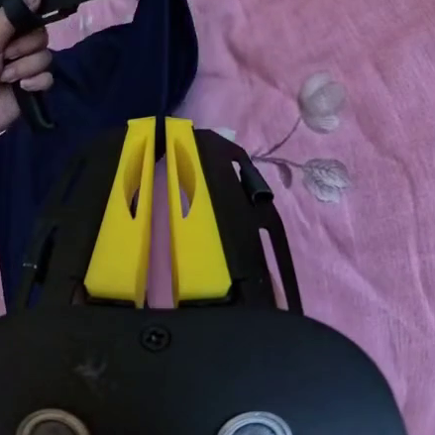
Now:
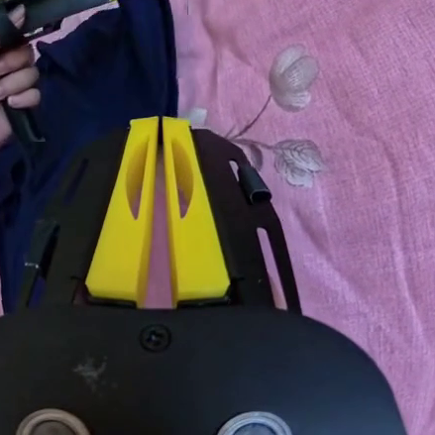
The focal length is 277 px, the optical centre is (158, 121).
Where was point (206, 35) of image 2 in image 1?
[231, 56]
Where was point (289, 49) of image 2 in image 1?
[316, 74]
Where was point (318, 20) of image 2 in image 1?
[343, 49]
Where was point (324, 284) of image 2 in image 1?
[350, 288]
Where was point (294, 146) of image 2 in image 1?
[323, 165]
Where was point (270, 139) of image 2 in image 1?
[299, 158]
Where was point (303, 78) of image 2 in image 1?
[331, 103]
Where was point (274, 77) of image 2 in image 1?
[303, 101]
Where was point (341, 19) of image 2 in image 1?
[365, 49]
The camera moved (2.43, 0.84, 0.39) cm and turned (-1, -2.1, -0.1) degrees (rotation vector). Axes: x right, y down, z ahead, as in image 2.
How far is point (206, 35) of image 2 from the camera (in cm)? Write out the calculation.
Match in image 1: (231, 56)
Lens distortion: small
With the camera's turn undone = (231, 56) rotated by (1, 2.1, 0.1) degrees = (242, 50)
Parallax in x = 242 - 206 = 36 px
Pixels from centre = 242 - 158 = 84 px
Depth = (focal length * move right - pixels from centre * move ahead) / parallax = (277 * 2.43 - 84 * 0.39) / 36 = (673.11 - 32.76) / 36 = 640.35 / 36 = 17.8 cm
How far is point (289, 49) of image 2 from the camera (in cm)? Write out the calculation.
Match in image 1: (316, 74)
Lens distortion: too large to triangulate
Depth by eye ≈ 12.3 cm
